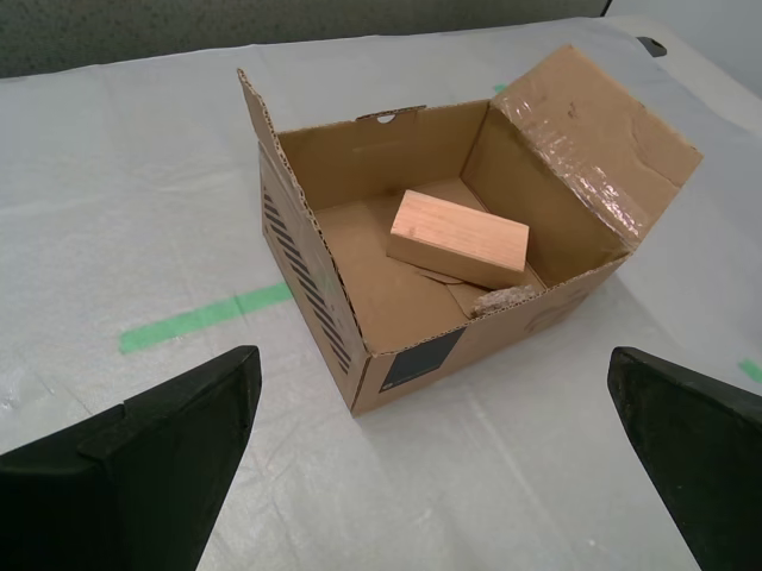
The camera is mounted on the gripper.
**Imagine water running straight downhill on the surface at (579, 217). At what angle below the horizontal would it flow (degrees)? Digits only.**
88

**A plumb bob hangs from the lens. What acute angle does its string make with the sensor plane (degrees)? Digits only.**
54

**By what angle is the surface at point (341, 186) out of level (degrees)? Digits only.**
89

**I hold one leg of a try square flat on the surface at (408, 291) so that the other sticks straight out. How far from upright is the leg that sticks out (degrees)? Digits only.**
2

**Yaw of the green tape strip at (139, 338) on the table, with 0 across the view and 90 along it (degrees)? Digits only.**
28

